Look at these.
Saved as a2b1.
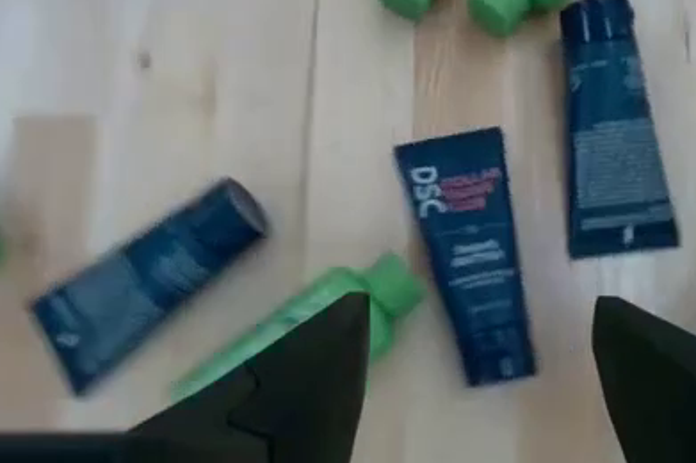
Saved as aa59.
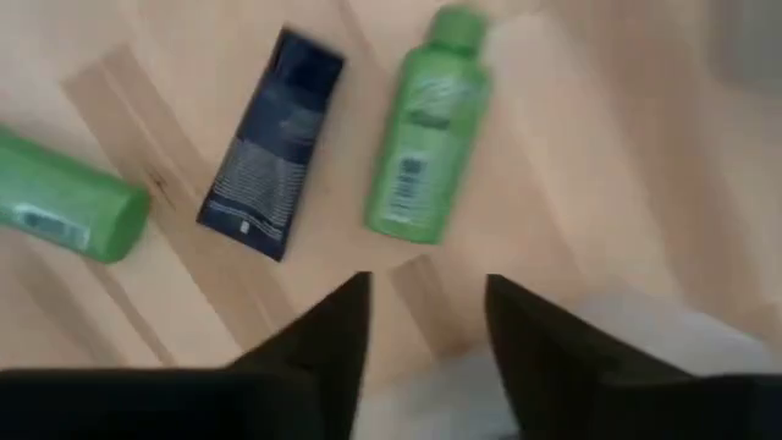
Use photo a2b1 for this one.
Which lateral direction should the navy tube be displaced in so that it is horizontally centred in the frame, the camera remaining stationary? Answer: Left
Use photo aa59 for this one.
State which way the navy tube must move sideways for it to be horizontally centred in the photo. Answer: Right
